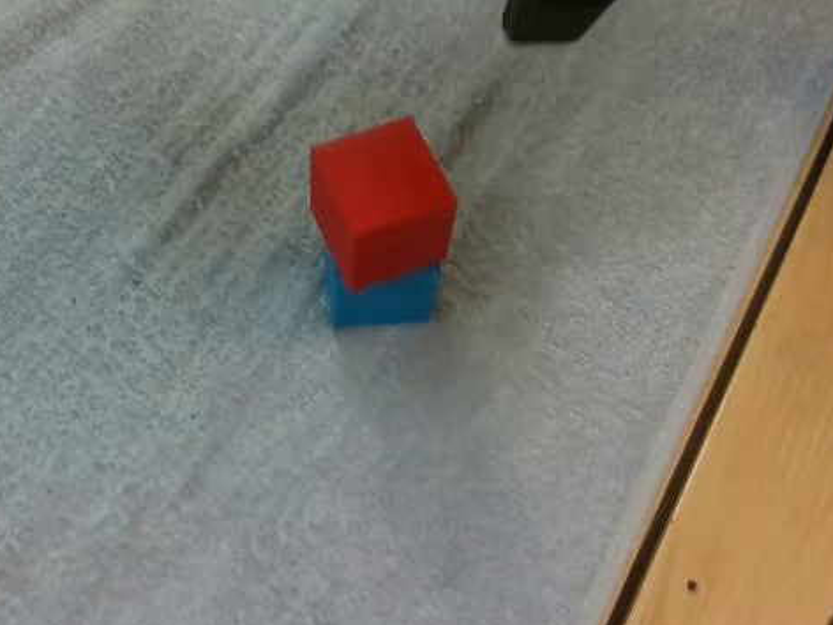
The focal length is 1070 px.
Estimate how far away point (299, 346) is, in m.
0.459
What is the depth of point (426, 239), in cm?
39.8
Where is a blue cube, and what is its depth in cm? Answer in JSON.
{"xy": [383, 299], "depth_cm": 44.1}
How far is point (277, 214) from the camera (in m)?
0.502
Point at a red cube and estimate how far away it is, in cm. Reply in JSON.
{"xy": [383, 202], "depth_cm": 38.6}
